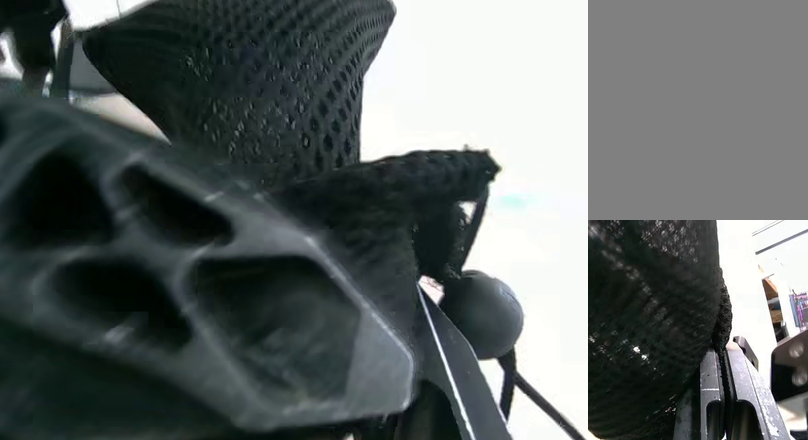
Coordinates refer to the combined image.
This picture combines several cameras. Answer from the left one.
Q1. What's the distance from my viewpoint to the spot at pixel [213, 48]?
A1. Around 70 mm.

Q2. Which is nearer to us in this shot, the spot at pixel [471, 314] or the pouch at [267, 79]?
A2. The pouch at [267, 79].

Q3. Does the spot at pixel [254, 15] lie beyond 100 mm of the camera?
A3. No.

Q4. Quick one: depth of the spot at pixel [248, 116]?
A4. Around 66 mm.

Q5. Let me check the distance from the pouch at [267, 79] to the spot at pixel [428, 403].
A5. Around 58 mm.

